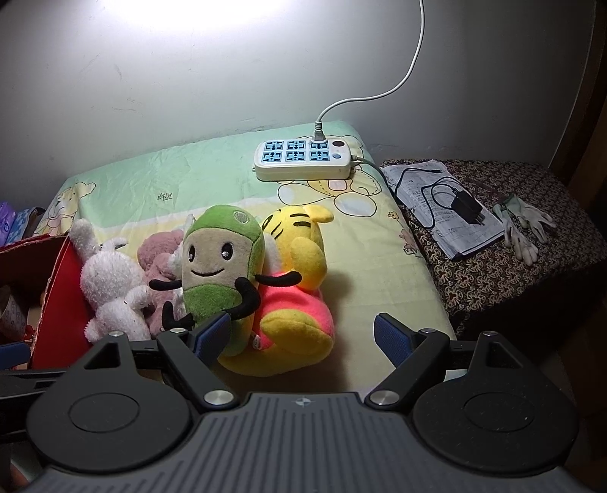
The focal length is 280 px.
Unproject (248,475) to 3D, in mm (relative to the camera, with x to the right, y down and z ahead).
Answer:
(-9, 38, 35)

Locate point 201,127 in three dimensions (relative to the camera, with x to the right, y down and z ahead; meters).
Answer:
(-0.235, -0.269, 0.574)

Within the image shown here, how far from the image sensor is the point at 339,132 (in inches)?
22.62

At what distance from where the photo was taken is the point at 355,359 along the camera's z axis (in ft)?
0.913

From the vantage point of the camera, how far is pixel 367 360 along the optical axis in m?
0.277

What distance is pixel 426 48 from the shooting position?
0.492m

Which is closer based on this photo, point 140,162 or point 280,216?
point 280,216

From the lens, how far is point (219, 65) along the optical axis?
0.477 meters

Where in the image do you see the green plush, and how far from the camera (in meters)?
(220, 262), 0.216 meters

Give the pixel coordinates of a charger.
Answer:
(469, 207)

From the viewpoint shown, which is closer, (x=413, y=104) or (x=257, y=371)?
(x=257, y=371)

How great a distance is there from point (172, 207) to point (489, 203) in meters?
0.724

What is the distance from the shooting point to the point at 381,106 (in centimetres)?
60.6

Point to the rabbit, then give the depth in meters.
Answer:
(110, 288), 0.233 meters

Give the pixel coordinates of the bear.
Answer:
[300,303]

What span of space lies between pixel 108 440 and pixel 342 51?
0.654 meters

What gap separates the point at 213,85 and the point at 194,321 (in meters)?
0.508

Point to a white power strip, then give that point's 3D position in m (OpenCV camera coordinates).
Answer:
[304, 159], at (-0.002, -0.145, 0.460)

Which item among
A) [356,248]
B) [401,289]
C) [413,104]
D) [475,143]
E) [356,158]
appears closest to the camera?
[401,289]

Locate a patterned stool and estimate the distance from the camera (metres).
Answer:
(493, 273), 0.485 metres

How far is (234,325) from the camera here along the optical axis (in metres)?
0.210

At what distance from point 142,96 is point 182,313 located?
20.31 inches

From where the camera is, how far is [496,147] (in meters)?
0.728
